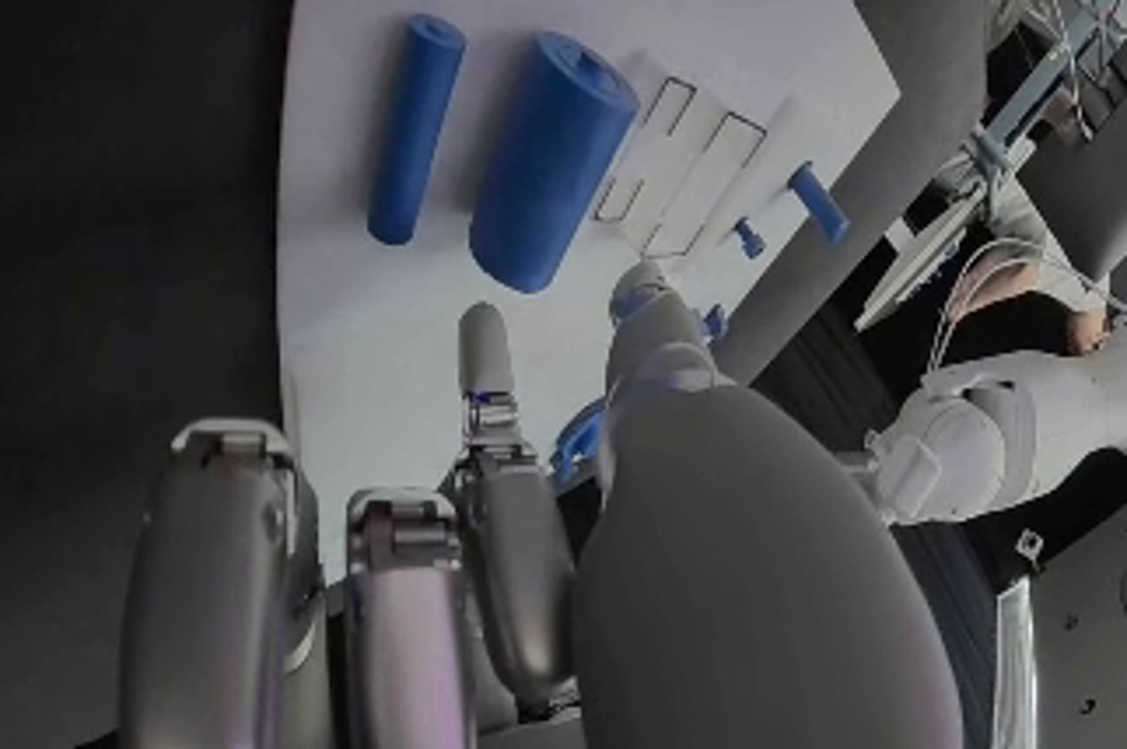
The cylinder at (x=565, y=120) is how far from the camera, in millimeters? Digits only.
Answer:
112
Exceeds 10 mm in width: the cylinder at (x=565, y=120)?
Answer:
Yes
